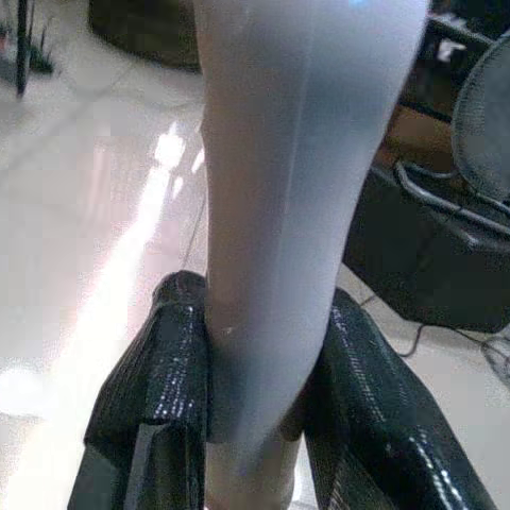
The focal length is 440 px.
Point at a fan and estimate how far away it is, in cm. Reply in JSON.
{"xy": [504, 101], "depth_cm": 95.0}
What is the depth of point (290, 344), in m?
0.064
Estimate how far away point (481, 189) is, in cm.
109.9
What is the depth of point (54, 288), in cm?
86.1
